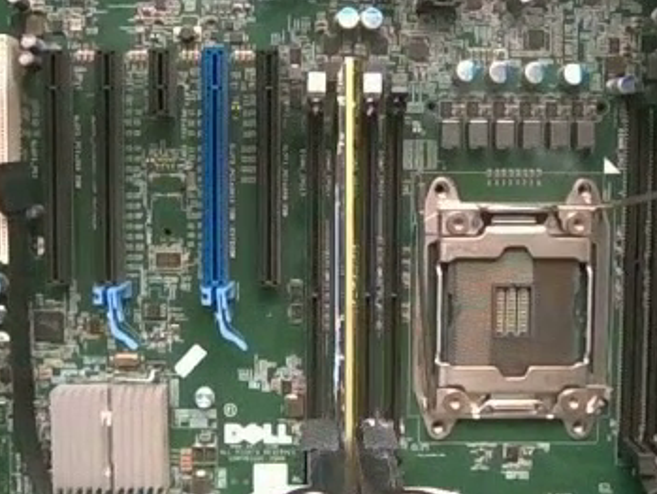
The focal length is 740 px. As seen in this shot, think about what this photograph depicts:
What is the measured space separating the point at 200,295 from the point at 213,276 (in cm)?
1.3

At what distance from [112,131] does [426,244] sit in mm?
128

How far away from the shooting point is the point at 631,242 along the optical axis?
292 mm

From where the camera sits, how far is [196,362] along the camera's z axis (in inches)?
11.61

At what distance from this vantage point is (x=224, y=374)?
0.296 meters

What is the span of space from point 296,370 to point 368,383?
28 mm

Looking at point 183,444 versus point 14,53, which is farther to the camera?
point 183,444

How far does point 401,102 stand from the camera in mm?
273

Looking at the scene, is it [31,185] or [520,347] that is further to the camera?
[520,347]

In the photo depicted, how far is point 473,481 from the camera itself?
305 mm

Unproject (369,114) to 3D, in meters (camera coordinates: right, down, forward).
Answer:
(0.016, -0.051, 0.282)

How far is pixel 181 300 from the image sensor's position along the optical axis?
292 millimetres

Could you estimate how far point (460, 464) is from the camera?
304 millimetres

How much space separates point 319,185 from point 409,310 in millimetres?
60

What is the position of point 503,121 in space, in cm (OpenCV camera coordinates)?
(6.7, -4.8, 28.3)

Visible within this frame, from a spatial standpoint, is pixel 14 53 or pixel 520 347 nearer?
pixel 14 53

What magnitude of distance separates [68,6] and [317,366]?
6.68 inches

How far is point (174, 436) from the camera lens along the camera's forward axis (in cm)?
29.8

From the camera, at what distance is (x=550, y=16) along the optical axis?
28.5 cm

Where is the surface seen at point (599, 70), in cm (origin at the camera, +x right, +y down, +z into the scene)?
(10.5, -6.9, 28.8)
